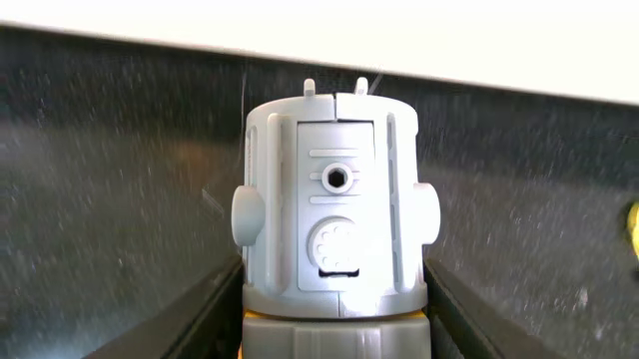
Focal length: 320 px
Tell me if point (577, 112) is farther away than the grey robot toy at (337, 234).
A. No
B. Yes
B
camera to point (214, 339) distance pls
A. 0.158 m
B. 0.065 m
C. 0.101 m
B
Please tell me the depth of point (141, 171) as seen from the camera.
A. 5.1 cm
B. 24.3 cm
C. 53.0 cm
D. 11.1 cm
B
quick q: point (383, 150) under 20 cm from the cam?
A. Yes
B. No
A
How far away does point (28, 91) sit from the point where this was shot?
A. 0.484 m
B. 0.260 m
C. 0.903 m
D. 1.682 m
B
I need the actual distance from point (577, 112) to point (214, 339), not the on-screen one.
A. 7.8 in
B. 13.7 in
B
